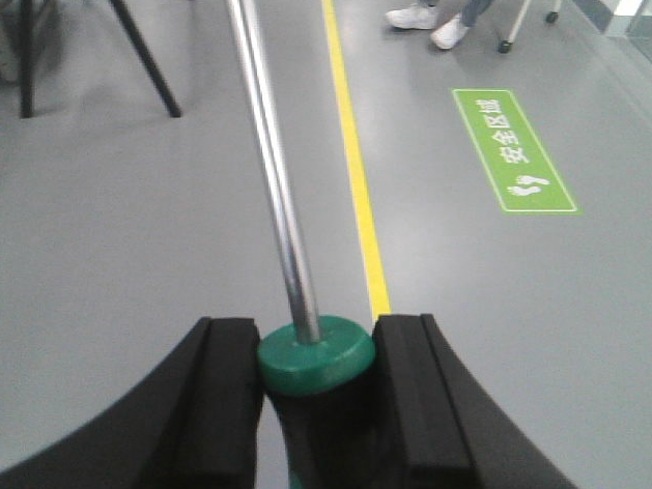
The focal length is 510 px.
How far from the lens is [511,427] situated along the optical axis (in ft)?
0.278

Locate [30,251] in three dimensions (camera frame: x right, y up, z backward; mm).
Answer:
(-837, -19, -1444)

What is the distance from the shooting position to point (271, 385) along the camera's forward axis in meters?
0.104

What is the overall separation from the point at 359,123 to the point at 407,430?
1927 millimetres

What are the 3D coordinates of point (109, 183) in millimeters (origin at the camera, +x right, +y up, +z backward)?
(-698, 196, -1634)

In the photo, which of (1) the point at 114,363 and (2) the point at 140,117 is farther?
(2) the point at 140,117

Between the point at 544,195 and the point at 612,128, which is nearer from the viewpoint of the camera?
the point at 544,195

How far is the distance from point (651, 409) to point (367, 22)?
199.8 centimetres

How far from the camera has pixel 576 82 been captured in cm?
230.9

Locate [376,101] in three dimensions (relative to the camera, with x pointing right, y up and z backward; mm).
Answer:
(206, 582, -2051)

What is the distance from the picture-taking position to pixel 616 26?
2574 mm

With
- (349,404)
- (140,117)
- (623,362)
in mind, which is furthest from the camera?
(140,117)

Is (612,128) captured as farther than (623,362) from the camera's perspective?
Yes

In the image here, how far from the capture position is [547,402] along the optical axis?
50.72 inches

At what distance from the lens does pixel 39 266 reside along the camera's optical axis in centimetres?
141.6

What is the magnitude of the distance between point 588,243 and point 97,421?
5.876ft

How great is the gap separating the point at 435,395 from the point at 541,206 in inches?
71.10

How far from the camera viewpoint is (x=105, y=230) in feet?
4.957

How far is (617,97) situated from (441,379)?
2.590 m

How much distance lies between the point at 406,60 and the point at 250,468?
7.842ft

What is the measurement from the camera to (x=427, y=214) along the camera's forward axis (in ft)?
5.460

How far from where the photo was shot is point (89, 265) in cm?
142.8

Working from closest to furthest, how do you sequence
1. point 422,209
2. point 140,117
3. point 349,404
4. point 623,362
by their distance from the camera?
point 349,404
point 623,362
point 422,209
point 140,117
